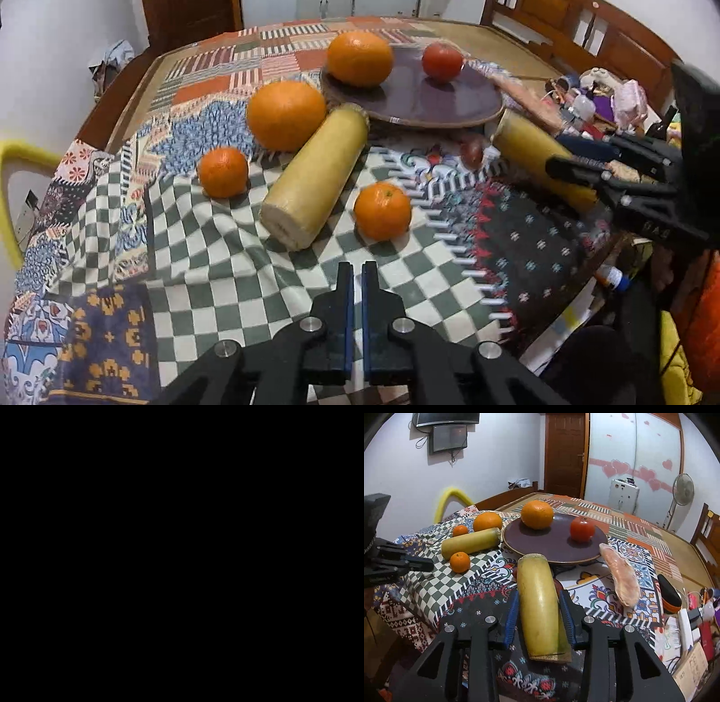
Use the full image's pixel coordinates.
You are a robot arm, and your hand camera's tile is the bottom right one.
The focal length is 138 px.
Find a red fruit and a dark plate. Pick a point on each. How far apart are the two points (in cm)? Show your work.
Red fruit: at (582, 529), depth ≈ 22.3 cm
Dark plate: at (555, 546), depth ≈ 23.8 cm
Gap in the image plane ≈ 5.3 cm
Depth gap = 23.8 - 22.3 = 1.5 cm
Total distance = sqrt(gap in the image plane^2 + depth gap^2) = sqrt(5.3^2 + 1.5^2) = 5.5 cm
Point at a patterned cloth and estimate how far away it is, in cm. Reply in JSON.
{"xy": [431, 591], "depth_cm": 15.4}
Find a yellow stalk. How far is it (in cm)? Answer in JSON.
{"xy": [540, 602], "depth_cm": 11.4}
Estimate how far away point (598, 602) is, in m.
0.159
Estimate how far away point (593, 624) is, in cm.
7.0
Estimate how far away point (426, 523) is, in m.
0.910
